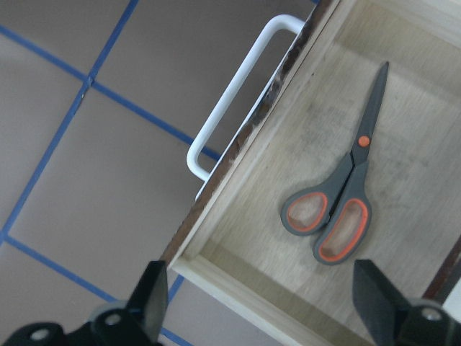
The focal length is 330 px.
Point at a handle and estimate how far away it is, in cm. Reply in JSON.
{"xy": [344, 232], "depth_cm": 31.2}
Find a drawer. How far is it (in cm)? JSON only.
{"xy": [233, 246], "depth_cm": 32.2}
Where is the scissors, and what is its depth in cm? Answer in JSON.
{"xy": [336, 205], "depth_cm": 31.2}
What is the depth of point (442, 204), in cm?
31.1
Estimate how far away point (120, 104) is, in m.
0.456
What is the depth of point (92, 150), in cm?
45.6
